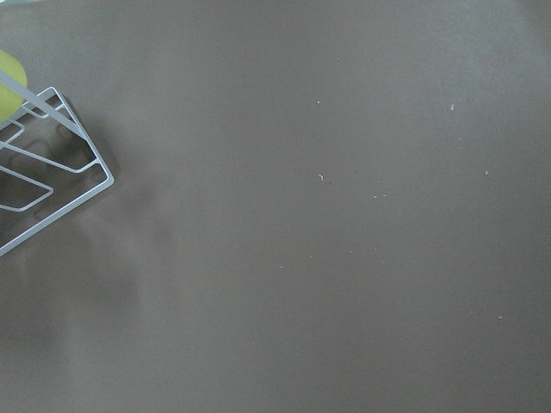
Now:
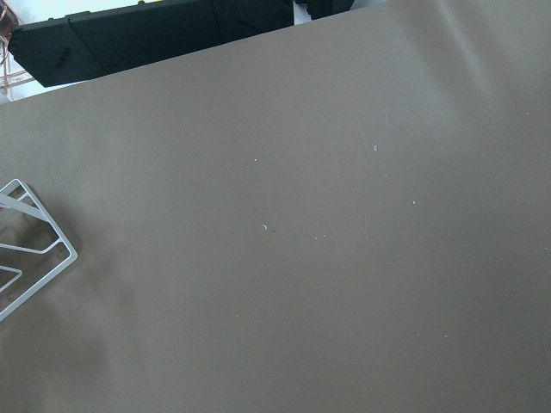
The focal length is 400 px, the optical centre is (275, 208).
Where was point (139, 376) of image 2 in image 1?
[170, 315]
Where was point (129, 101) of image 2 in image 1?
[183, 17]
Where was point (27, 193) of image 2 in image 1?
[63, 104]
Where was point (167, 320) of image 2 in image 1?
[205, 262]
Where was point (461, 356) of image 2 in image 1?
[513, 340]
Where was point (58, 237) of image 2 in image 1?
[95, 157]
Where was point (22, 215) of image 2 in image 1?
[56, 128]
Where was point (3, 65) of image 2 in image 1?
out of view
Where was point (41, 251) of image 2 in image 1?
[76, 170]
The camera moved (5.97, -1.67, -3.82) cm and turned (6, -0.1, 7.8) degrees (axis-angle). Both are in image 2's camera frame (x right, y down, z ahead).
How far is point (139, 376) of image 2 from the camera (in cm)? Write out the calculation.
In image 1: (170, 315)
Lens distortion: small
Without the rotation = (170, 315) rotated by (-6, 0.1, -7.8) degrees = (186, 375)
Disparity in x = 186 - 139 = 47 px
Pixels from centre = 186 - 275 = -89 px
Depth = (focal length * move right - pixels from centre * move ahead) / disparity = (400 * 5.97 - (-89) * (-3.82)) / 47 = (2388 - 339.98) / 47 = 2048.02 / 47 = 43.6 cm
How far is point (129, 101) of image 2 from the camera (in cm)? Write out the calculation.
In image 1: (183, 17)
Lens distortion: small
Without the rotation = (183, 17) rotated by (-6, 0.1, -7.8) degrees = (166, 79)
Disparity in x = 166 - 129 = 37 px
Pixels from centre = 166 - 275 = -109 px
Depth = (focal length * move right - pixels from centre * move ahead) / disparity = (400 * 5.97 - (-109) * (-3.82)) / 37 = (2388 - 416.38) / 37 = 1971.62 / 37 = 53.3 cm
